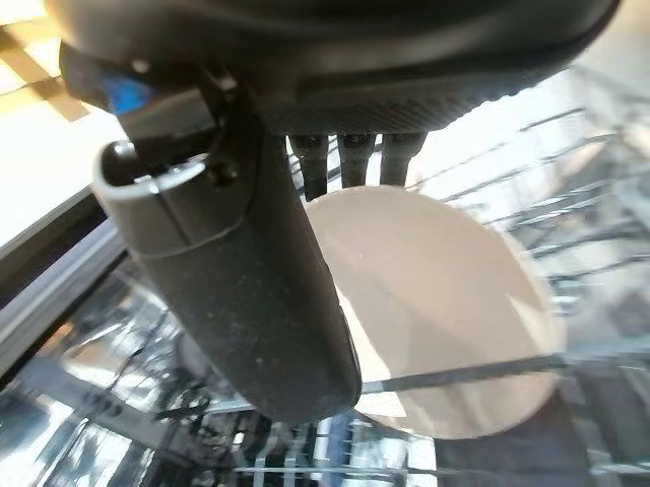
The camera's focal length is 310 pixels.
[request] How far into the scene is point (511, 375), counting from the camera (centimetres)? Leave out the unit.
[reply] 14.9
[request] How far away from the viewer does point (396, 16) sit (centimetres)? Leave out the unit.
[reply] 4.1
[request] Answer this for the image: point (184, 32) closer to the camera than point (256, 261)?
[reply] yes
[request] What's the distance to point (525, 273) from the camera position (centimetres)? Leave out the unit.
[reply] 14.5
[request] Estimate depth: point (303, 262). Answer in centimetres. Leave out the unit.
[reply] 7.0
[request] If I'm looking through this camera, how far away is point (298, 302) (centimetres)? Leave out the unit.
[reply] 7.4
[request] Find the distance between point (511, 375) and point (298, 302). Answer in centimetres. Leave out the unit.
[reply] 13.2
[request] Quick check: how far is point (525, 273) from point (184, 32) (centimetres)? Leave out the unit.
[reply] 15.9
